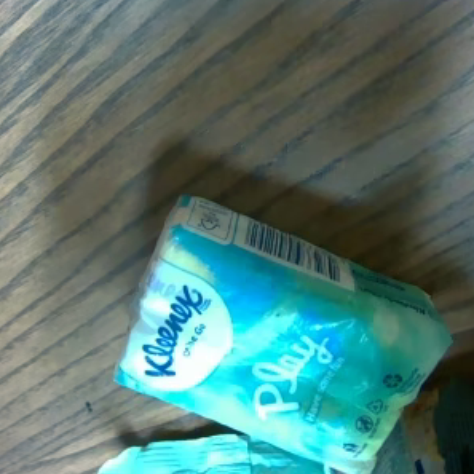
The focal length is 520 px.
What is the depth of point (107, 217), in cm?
15.3
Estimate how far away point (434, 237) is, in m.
0.140
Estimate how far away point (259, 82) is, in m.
0.131
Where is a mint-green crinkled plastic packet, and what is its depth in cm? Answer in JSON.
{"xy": [284, 342], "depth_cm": 12.7}
